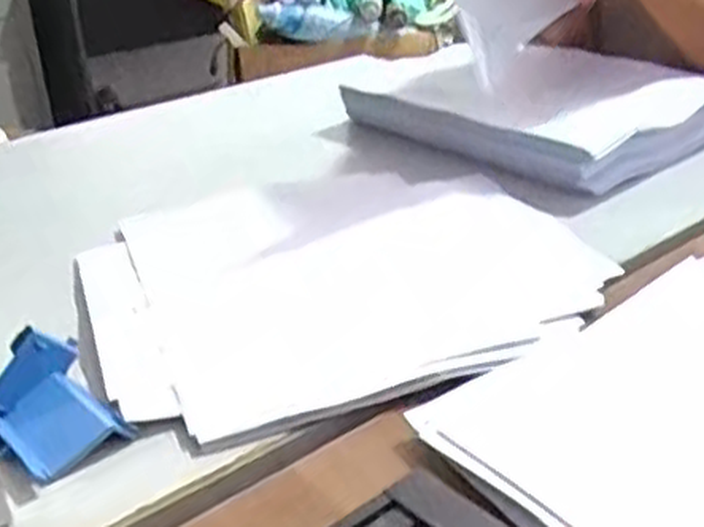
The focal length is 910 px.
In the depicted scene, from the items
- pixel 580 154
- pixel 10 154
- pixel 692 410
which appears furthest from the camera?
pixel 10 154

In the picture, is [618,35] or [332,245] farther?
[618,35]

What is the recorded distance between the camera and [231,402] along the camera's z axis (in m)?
0.657

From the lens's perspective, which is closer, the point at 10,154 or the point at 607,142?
the point at 607,142

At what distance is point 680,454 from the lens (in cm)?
52.6

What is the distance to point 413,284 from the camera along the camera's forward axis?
0.695 metres

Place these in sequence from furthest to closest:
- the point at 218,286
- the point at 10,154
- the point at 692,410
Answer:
the point at 10,154 → the point at 218,286 → the point at 692,410

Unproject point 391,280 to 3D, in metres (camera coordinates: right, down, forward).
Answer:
(0.030, 0.013, 0.692)

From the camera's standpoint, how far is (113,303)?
62.2 cm

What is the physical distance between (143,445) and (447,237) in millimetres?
309

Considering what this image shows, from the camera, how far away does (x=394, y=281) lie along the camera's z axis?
693 mm

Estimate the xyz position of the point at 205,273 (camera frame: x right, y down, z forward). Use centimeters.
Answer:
(-10.6, 0.7, 66.2)

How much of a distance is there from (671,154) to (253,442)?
20.29 inches

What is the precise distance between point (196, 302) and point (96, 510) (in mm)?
225

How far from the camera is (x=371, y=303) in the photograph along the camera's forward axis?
0.693 m

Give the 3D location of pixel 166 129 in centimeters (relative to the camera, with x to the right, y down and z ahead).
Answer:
(-21.4, -15.5, 105.4)

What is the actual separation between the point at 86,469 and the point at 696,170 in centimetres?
61.9

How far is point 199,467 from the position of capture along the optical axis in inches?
18.31

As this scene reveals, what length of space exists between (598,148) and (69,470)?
1.605 feet

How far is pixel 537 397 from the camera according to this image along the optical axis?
53.2 cm

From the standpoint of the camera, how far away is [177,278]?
662 mm

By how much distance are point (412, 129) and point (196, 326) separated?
1.033 ft

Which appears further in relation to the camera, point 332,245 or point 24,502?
point 332,245
